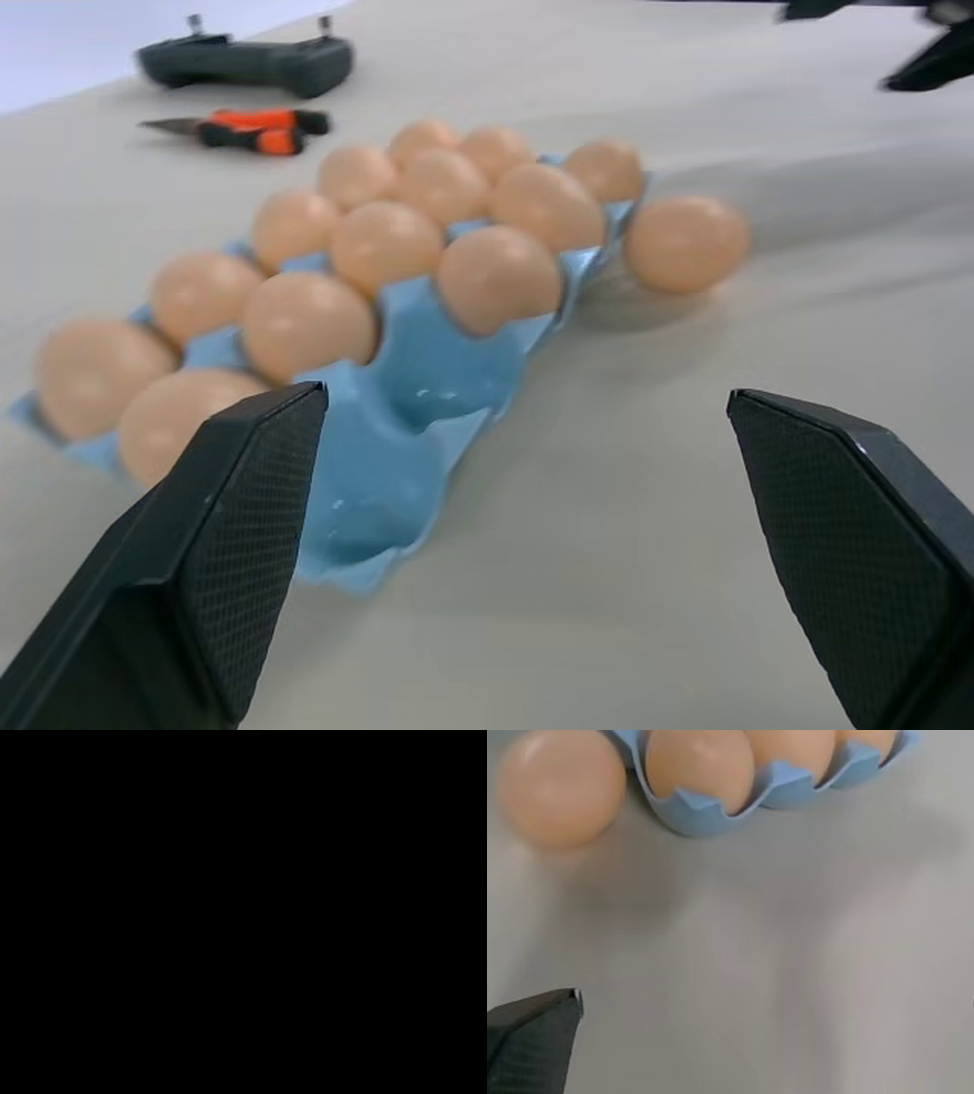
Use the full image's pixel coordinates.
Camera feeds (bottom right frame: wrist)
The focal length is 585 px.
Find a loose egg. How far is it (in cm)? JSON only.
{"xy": [559, 785], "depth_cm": 18.9}
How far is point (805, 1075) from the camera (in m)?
0.185
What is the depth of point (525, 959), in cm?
19.0
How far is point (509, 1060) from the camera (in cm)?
7.2
